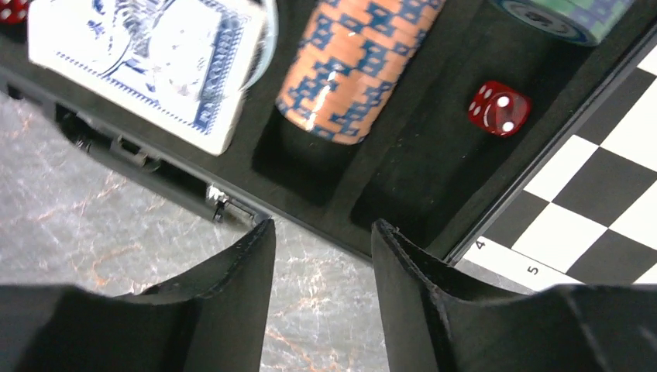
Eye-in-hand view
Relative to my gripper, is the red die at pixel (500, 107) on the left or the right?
Right

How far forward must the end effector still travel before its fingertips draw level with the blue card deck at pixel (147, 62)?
4.3 cm

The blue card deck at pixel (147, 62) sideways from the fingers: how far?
Left 7.1 cm

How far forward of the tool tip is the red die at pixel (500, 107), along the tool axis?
2.7 cm

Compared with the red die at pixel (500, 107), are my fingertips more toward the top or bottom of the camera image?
Bottom

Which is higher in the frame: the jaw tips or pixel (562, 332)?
The jaw tips

